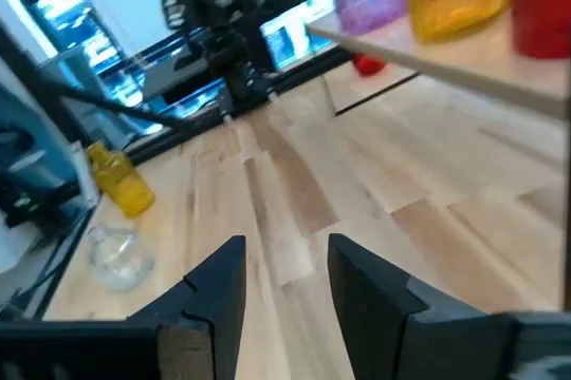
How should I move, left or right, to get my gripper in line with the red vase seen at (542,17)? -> right
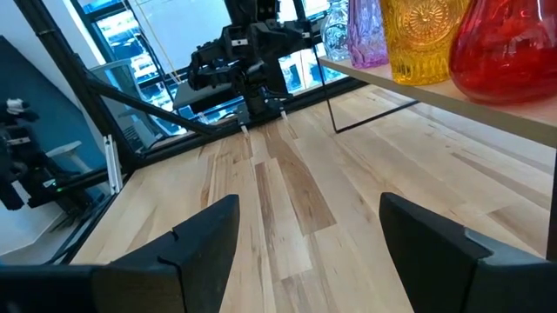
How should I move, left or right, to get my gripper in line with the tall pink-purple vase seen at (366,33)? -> right
